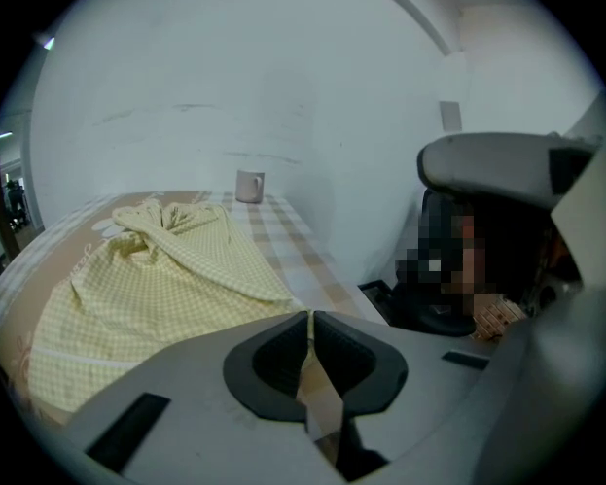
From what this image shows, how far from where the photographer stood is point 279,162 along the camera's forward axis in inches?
19.73

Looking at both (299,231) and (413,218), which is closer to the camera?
(299,231)

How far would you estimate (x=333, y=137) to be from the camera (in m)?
0.511

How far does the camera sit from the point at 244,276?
171 mm

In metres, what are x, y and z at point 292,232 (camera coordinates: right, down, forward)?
(-0.023, -0.021, 0.308)

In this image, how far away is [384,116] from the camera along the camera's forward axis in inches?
20.21

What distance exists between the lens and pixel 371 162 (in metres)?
0.628

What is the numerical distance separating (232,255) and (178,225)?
0.140 m

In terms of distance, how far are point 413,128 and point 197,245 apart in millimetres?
1112

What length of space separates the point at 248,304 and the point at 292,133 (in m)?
0.558

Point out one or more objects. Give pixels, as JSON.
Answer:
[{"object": "cloth", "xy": [158, 278]}]

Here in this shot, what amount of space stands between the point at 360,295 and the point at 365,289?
127.2 cm

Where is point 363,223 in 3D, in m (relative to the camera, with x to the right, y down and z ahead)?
(0.354, -0.115, 0.820)

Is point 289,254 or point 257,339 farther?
point 289,254

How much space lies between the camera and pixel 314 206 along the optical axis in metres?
0.651

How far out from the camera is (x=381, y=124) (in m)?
0.535

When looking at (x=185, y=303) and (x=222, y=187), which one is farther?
(x=222, y=187)

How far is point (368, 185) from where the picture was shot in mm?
691
